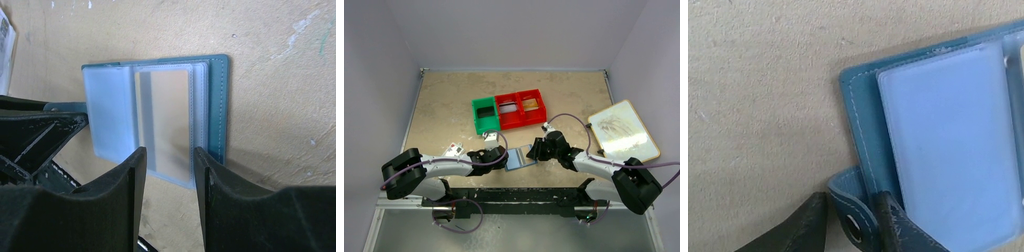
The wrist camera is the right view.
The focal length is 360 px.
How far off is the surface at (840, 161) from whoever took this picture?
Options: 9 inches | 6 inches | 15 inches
6 inches
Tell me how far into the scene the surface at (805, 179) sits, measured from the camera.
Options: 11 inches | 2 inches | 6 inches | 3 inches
6 inches
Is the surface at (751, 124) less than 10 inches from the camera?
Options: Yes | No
Yes
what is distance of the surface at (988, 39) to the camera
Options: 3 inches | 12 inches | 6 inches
6 inches
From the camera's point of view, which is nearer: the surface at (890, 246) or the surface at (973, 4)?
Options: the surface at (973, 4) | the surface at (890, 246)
the surface at (890, 246)
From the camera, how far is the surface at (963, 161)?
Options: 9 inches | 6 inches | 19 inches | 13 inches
6 inches
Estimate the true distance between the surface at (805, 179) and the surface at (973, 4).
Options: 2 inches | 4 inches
4 inches
